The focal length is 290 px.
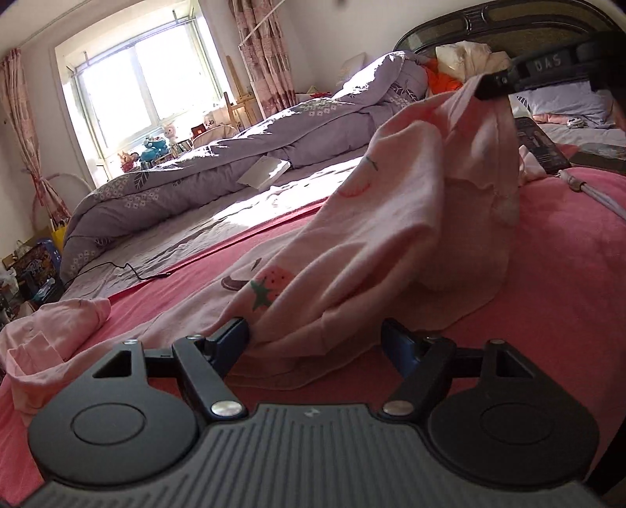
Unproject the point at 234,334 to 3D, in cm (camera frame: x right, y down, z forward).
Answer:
(-3.6, 3.5, 12.3)

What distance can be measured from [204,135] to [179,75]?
5.026ft

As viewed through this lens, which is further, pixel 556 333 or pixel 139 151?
pixel 139 151

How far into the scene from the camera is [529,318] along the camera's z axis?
145 mm

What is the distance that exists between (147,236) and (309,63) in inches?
89.16

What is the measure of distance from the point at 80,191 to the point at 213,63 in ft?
5.598

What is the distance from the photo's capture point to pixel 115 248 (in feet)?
2.812

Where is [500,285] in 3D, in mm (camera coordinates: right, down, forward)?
(126, 21, 170)

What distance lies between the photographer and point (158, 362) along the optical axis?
8.7 centimetres

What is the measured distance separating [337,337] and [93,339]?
38.8 cm

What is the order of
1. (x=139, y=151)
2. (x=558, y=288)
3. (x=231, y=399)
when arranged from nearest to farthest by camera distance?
(x=231, y=399) → (x=558, y=288) → (x=139, y=151)

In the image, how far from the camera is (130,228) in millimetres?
891

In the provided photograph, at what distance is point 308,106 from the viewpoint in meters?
1.030

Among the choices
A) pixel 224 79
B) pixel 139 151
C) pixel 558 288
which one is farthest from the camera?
pixel 139 151

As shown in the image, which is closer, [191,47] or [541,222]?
[541,222]

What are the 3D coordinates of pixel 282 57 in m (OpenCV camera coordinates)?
(-0.268, -1.627, 2.004)

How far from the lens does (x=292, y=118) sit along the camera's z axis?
100.7cm

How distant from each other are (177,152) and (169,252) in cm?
256.0

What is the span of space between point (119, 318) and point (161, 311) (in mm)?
93

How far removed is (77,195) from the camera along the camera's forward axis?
5.933 ft

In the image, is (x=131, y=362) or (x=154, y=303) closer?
(x=131, y=362)

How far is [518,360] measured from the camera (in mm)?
72

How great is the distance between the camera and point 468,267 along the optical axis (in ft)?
0.532
